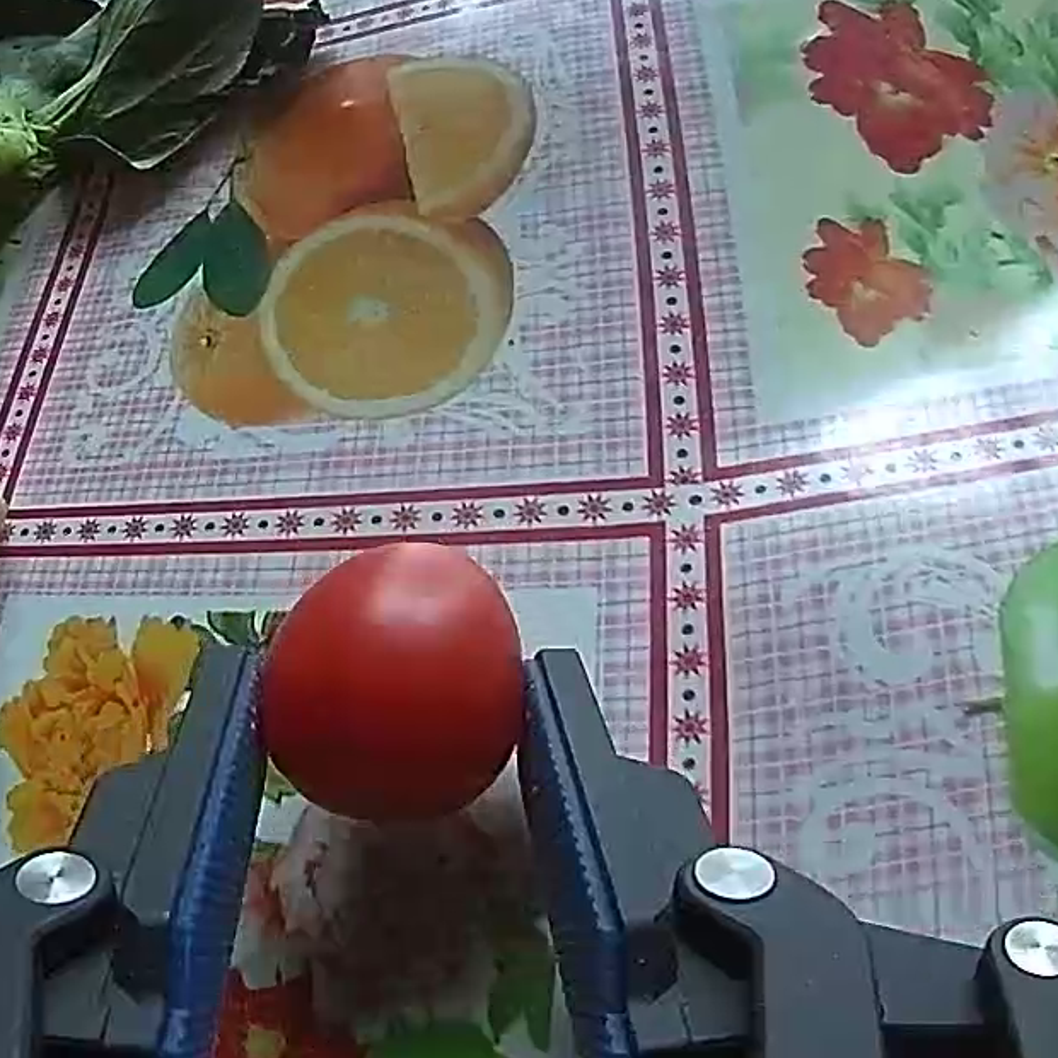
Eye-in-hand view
depth of the orange @ [465, 113] = 20.3 centimetres
the red tomato @ [389, 676]_width = 2.9 centimetres
the orange @ [465, 113] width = 2.6 centimetres
distance camera to the red tomato @ [389, 676] = 11.0 centimetres
